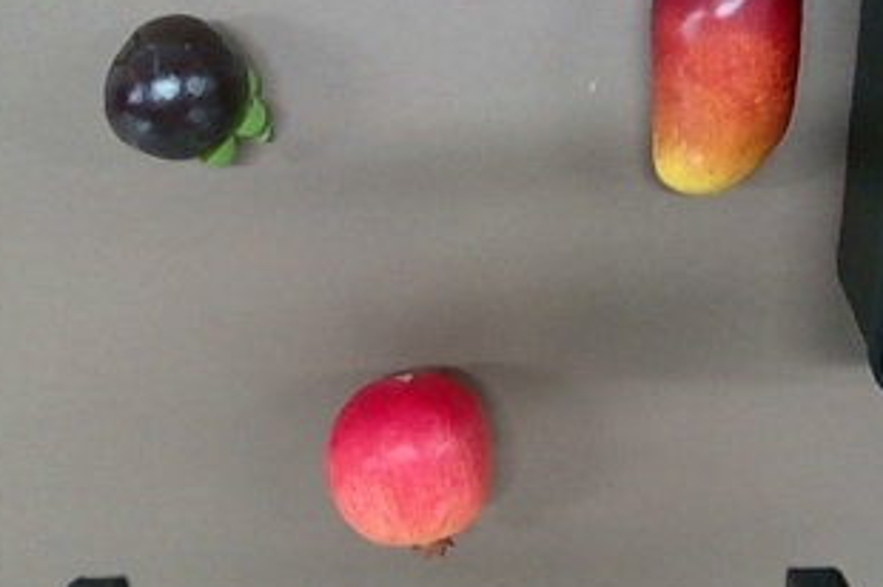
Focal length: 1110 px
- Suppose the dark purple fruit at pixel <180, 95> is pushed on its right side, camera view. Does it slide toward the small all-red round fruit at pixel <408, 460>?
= no
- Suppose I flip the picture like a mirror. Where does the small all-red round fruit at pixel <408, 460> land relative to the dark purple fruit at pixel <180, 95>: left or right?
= left
